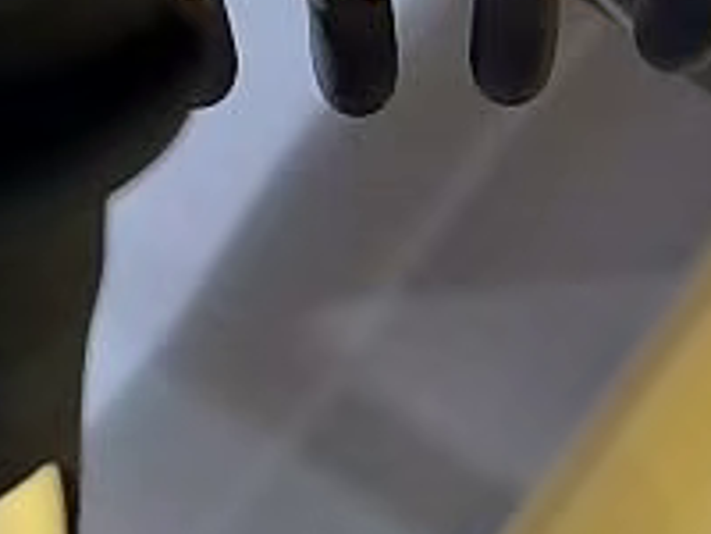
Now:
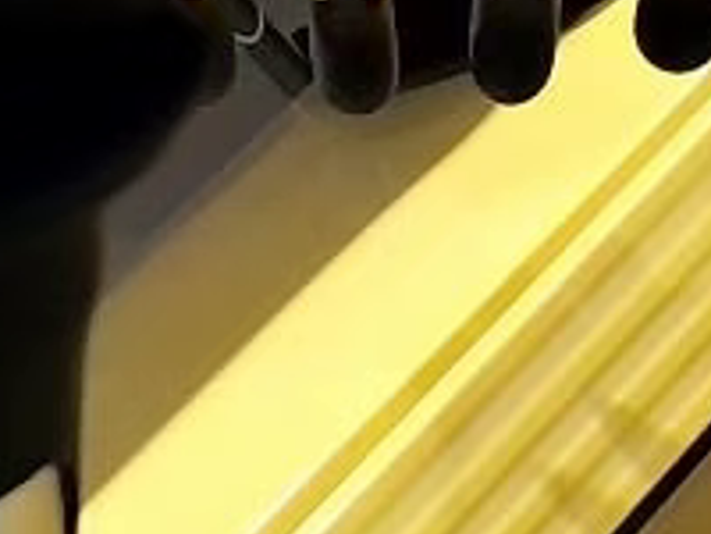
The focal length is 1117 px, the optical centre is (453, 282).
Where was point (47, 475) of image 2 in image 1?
on the gripper
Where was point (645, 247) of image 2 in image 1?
out of view
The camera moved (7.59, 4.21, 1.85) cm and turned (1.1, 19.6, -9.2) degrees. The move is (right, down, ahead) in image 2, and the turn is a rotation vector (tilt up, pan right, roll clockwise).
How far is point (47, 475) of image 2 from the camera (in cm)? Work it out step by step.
Match in image 1: it moves with the camera, so can't triangulate
Estimated depth ~ 6.9 cm
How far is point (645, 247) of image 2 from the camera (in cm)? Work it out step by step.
Match in image 1: out of view, so can't triangulate
Estimated depth ~ 21.5 cm
